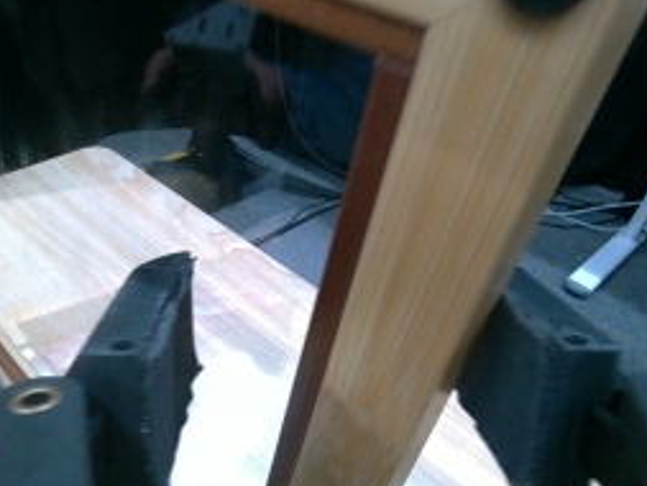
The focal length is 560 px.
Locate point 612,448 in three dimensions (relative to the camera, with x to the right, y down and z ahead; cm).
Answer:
(3.5, 2.5, 7.1)

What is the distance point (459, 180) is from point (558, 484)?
4.5cm

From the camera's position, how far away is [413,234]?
0.242ft

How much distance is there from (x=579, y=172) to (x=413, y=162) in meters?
2.130

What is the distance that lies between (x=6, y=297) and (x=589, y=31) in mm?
256

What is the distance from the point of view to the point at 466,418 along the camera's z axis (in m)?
0.375

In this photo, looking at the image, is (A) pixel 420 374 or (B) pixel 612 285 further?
(B) pixel 612 285

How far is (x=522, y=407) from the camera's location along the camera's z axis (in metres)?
0.077

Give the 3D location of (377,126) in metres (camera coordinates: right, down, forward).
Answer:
(0.007, -0.014, 0.071)

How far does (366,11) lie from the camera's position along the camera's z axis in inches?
2.60

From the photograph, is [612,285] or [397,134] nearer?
[397,134]

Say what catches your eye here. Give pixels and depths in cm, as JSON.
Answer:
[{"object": "rail", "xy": [395, 226], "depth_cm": 7.5}]

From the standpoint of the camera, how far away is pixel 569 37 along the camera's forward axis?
0.191 ft

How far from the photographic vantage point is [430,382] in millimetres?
81

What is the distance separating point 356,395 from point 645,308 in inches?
67.04

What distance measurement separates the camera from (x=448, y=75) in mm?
64

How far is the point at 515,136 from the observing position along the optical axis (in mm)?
64
